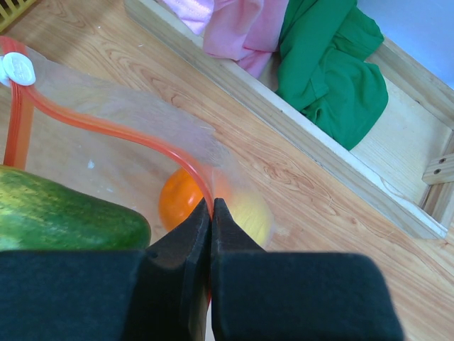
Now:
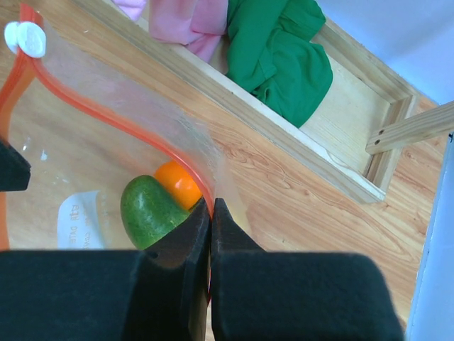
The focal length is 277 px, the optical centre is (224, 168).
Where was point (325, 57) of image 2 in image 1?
[381, 77]
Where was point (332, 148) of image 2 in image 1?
[384, 175]
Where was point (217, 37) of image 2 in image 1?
[268, 54]
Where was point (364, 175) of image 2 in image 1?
[421, 206]
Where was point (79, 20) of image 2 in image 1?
[135, 35]
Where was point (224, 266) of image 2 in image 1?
on the gripper
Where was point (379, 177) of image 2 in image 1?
[440, 211]
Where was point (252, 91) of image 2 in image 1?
[302, 110]
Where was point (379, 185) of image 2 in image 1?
[440, 220]
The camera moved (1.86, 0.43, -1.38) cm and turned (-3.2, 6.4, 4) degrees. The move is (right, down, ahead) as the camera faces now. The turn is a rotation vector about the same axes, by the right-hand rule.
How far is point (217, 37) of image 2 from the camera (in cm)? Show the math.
In image 1: (268, 54)
Lens distortion: small
Corrected for the turn = (268, 54) rotated by (3.2, -6.4, -4) degrees = (229, 35)
Parallax in x = 229 - 217 = 12 px
Pixels from centre = 229 - 224 = 5 px
Depth = (focal length × move right - pixels from centre × move ahead) / parallax = (277 × 1.86 - 5 × (-1.38)) / 12 = (515.22 - (-6.9)) / 12 = 522.12 / 12 = 43.5 cm
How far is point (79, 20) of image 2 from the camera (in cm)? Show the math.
In image 1: (135, 35)
Lens distortion: small
Corrected for the turn = (135, 35) rotated by (3.2, -6.4, -4) degrees = (86, 17)
Parallax in x = 86 - 79 = 7 px, too small to triangulate
Estimated depth ≈ 39.6 cm
